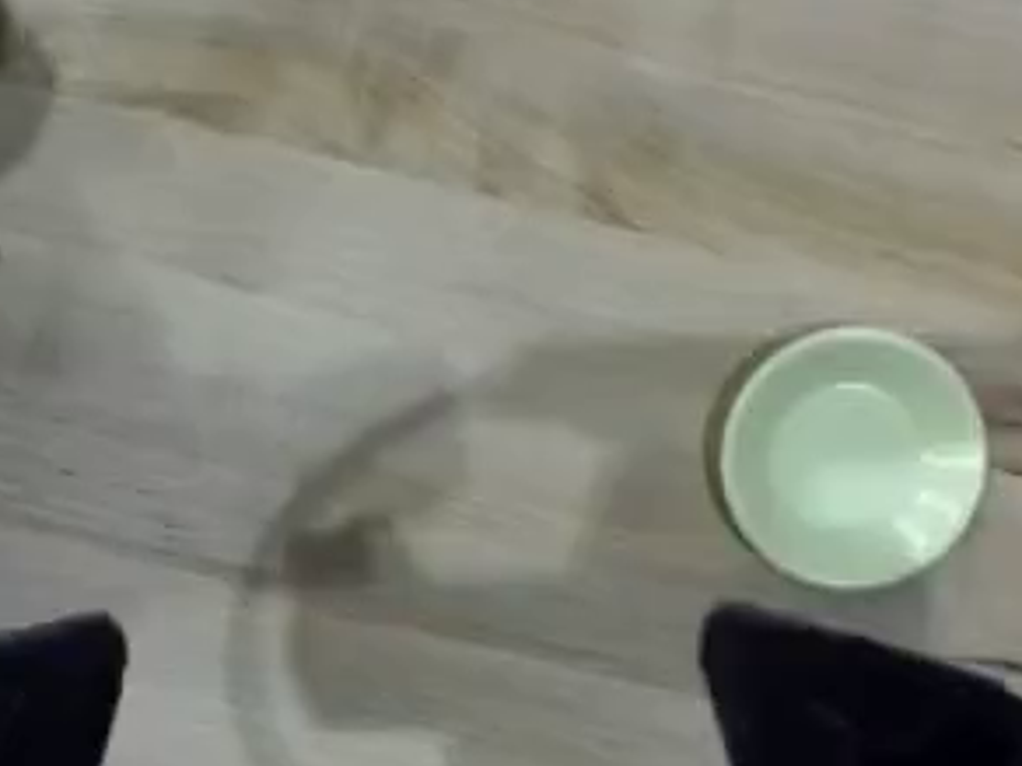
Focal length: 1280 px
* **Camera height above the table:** 40.4 cm
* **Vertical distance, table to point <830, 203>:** 0.0 cm
